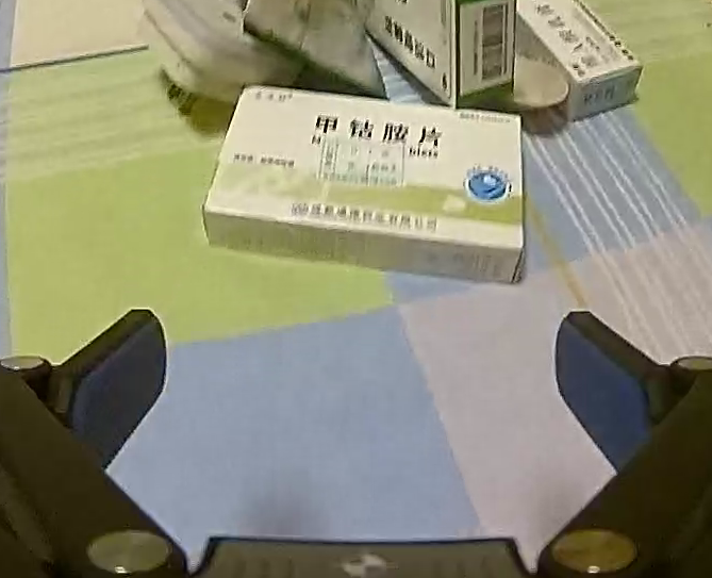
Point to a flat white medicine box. 368,190
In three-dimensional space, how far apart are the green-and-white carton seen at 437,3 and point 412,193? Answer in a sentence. In the real scene, the green-and-white carton seen at 437,3 and point 412,193 are separated by 3.0 in, point to point.
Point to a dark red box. I can't tell, because I don't see any dark red box.
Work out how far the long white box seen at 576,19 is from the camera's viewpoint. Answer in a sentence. The long white box seen at 576,19 is at a depth of 13.7 in.
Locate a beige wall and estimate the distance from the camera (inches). I can't spot any beige wall.
